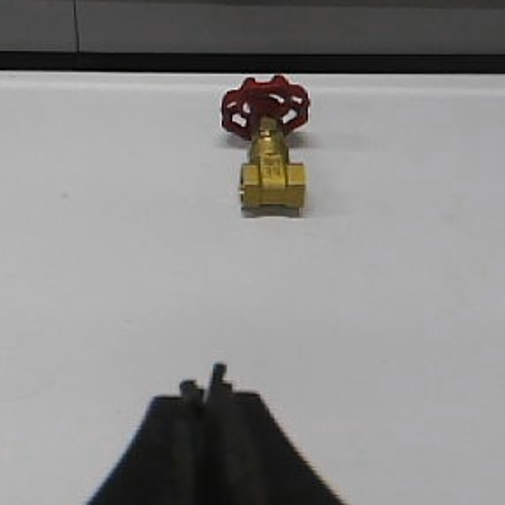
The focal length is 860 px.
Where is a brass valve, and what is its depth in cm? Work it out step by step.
Position in the image: (263, 111)
Endpoints: (262, 209), (266, 84)
Span in the image = √((266 − 262)² + (209 − 84)²) = 125 px
Real span ≈ 7.3 cm
Depth = focal length × real span ÷ span in the image = 860 × 7.3 ÷ 125 = 50.2 cm
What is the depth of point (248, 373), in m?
0.40
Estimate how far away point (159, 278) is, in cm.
44.0
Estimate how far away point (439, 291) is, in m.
0.44
